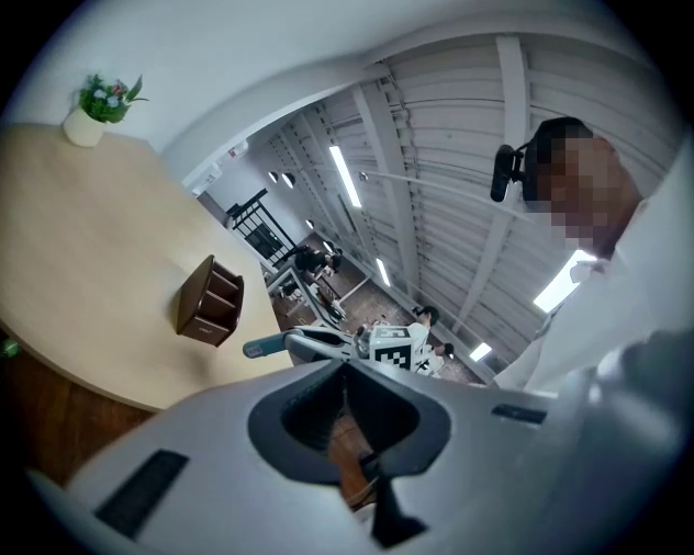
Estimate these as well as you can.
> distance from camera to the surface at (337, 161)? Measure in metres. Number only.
2.3
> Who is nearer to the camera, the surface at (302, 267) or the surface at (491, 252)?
surface at (491, 252)
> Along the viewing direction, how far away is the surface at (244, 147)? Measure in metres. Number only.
1.4
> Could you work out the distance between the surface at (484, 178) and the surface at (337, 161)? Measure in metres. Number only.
2.0
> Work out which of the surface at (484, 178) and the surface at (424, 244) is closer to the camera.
surface at (484, 178)
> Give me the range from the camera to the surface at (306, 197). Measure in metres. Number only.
5.1
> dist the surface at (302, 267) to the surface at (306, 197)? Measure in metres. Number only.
3.7
